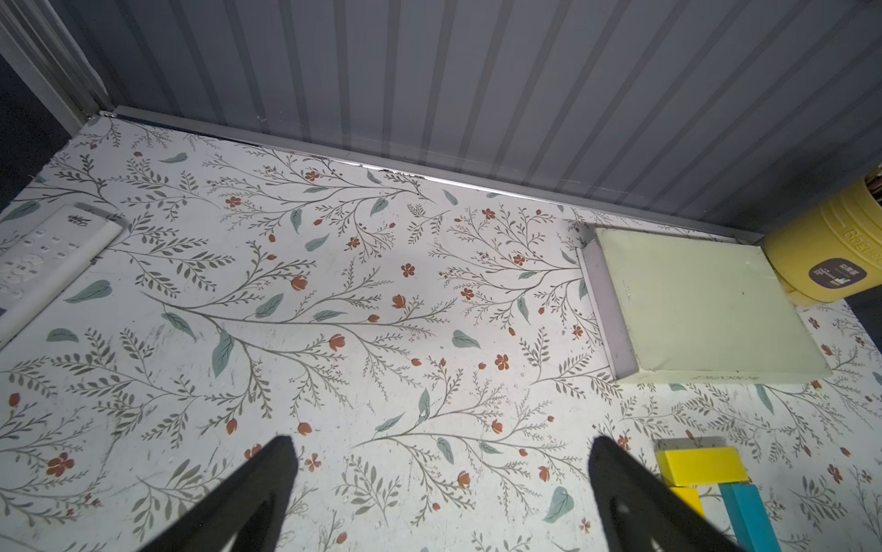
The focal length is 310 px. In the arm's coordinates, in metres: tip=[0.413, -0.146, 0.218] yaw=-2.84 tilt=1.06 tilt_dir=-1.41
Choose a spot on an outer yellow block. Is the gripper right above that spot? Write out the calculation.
Outer yellow block: pixel (696, 466)
Spot straight below the gripper: (385, 476)
Offset right in the picture ≈ 0.303 m
Offset up in the picture ≈ 0.006 m
Picture right, in the arm's axes = (cos(yaw), sin(yaw)) = (cos(-2.84), sin(-2.84)) = (-0.955, -0.297)
Picture up, in the arm's axes = (-sin(yaw), cos(yaw)) = (0.297, -0.955)
Move = offset right × picture right + offset up × picture up = 0.303 × (-0.955, -0.297) + 0.006 × (0.297, -0.955) = (-0.288, -0.096) m
Target = tip + move = (0.413, -0.146) + (-0.288, -0.096) = (0.125, -0.242) m
Length of the move = √((-0.288)² + (-0.096)²) = 0.304 m
Lined up (within 0.02 m)? 0.304 ≥ 0.02, so no
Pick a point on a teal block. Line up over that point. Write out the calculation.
Teal block: pixel (751, 526)
Spot straight below the gripper: (385, 476)
Offset right in the picture ≈ 0.342 m
Offset up in the picture ≈ -0.038 m
Picture right, in the arm's axes = (cos(yaw), sin(yaw)) = (cos(-2.84), sin(-2.84)) = (-0.955, -0.297)
Picture up, in the arm's axes = (-sin(yaw), cos(yaw)) = (0.297, -0.955)
Move = offset right × picture right + offset up × picture up = 0.342 × (-0.955, -0.297) + (-0.038) × (0.297, -0.955) = (-0.338, -0.065) m
Target = tip + move = (0.413, -0.146) + (-0.338, -0.065) = (0.075, -0.211) m
Length of the move = √((-0.338)² + (-0.065)²) = 0.344 m
Lined up before moving (within 0.02 m)? 0.344 ≥ 0.02, so no
